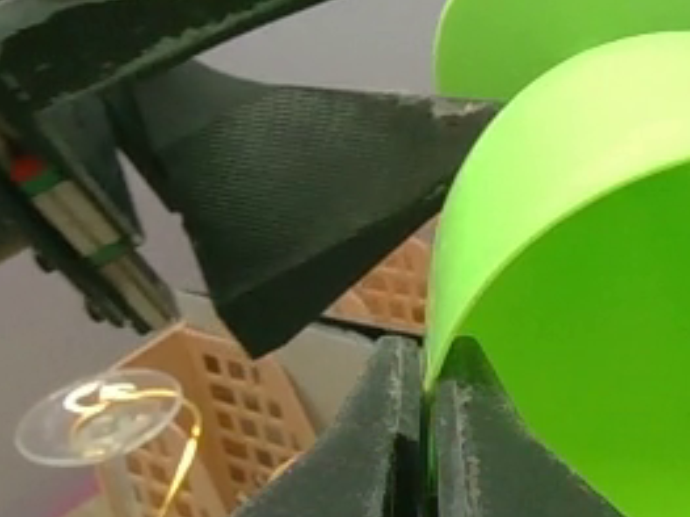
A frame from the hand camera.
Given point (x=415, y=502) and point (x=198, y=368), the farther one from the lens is point (x=198, y=368).
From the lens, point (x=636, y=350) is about 0.178 meters away.
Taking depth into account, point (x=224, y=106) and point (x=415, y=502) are 0.191 meters apart.
